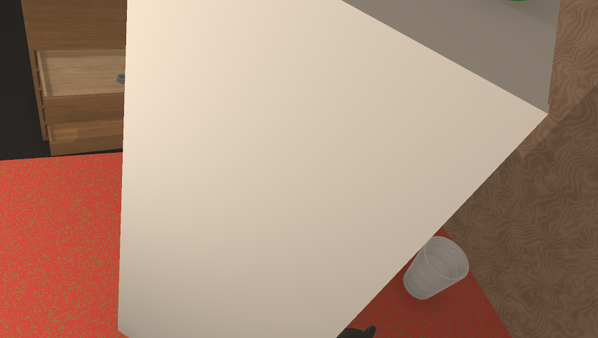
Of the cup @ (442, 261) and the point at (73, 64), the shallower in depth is the cup @ (442, 261).
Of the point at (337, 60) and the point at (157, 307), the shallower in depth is the point at (337, 60).
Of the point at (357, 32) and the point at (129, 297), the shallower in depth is the point at (357, 32).
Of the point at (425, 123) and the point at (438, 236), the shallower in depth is the point at (425, 123).
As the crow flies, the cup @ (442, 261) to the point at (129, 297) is 51.2 centimeters.
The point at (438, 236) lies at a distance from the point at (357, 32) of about 61.1 centimeters.
